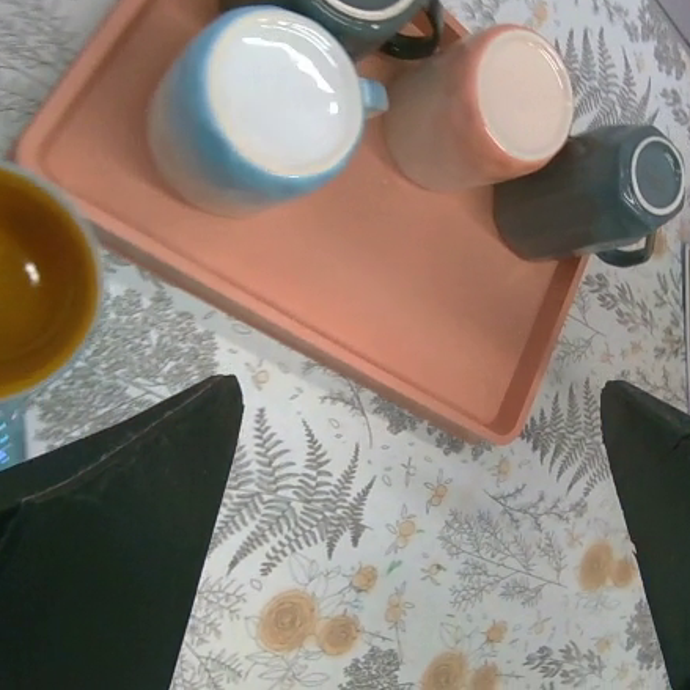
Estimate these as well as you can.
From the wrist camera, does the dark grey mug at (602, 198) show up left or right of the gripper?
right
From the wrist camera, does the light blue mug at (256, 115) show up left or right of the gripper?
left
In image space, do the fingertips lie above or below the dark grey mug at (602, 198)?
below
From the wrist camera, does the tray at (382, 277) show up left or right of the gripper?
left
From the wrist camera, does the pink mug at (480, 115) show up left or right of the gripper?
right
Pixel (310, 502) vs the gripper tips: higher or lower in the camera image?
lower
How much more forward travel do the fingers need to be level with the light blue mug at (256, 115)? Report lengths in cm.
14.9cm
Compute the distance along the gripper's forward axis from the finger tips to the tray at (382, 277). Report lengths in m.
0.195m
